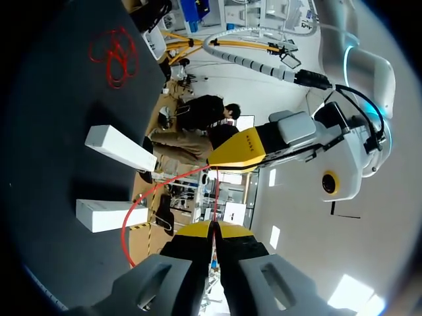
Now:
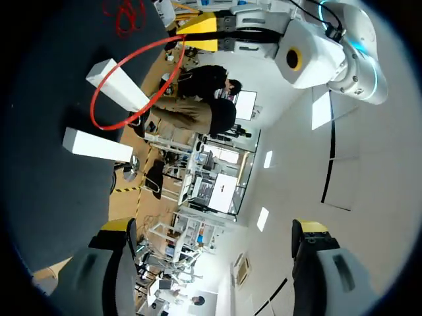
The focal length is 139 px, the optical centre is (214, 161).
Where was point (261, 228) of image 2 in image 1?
[274, 246]
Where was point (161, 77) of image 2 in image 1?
[158, 111]
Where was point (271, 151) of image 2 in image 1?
[274, 170]
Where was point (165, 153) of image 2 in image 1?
[170, 186]
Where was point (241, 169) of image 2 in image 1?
[246, 190]
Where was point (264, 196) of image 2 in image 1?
[273, 215]
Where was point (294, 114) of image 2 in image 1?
hidden
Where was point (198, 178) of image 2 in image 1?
[207, 209]
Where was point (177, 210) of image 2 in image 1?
hidden
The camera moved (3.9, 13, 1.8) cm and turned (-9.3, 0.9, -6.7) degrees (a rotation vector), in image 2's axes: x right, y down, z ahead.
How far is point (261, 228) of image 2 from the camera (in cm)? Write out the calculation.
Match in image 1: (274, 246)
Lens distortion: too large to triangulate
Estimated depth ≈ 329.7 cm
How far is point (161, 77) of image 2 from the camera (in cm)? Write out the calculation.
Match in image 1: (158, 111)
Lens distortion: too large to triangulate
Estimated depth ≈ 171.6 cm
